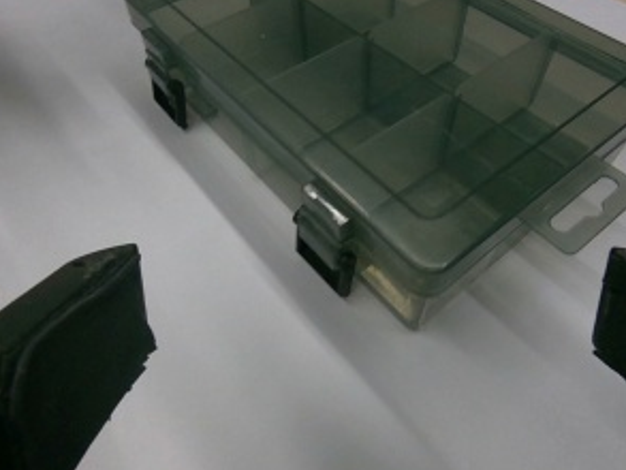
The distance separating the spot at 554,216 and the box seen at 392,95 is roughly 8.8 cm.
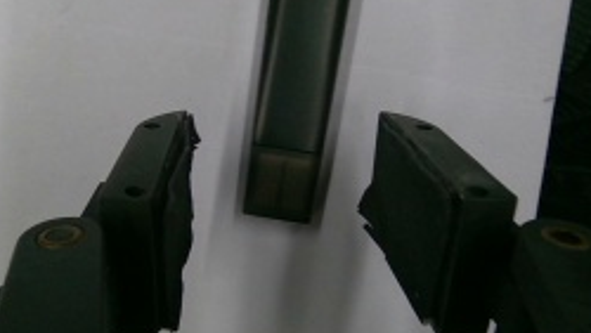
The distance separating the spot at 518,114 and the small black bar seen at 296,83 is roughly 5.4 cm.
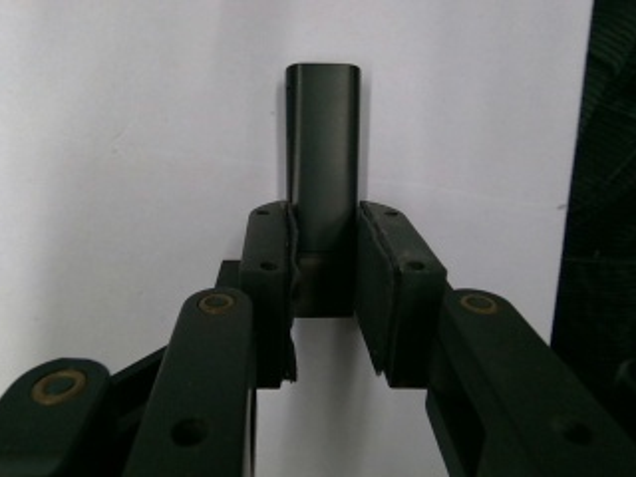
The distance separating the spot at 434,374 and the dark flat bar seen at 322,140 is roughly 5.3 cm.
